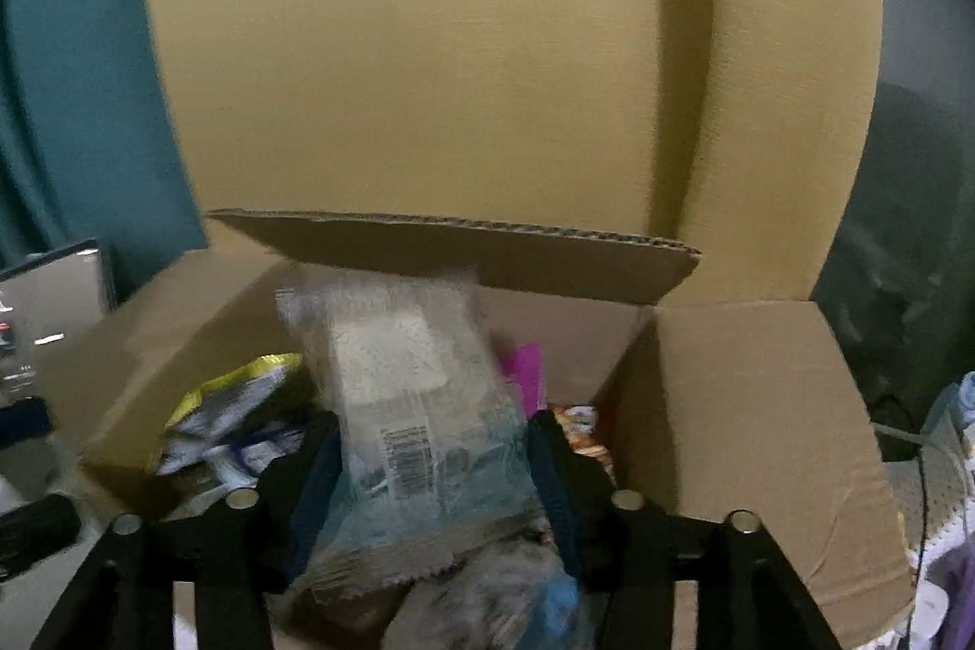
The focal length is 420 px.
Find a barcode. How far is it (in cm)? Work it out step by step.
Position in the image: (404, 476)
Edges: (388, 465), (432, 456)
Size in pixels = √((432 − 388)² + (465 − 456)²) = 45 px
Physical size ≈ 1.3 cm
Depth = focal length × physical size ÷ size in pixels = 420 × 1.3 ÷ 45 = 12.1 cm
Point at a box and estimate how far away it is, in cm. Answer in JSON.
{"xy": [730, 405], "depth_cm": 15.4}
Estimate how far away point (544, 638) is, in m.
0.131
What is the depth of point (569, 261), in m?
0.188
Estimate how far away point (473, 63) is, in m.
0.200
